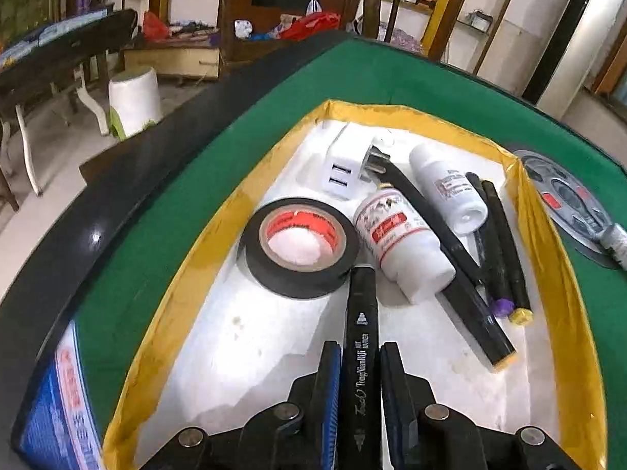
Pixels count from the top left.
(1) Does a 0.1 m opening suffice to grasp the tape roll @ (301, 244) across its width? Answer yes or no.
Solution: yes
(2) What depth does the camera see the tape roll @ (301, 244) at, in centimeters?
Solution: 16.7 cm
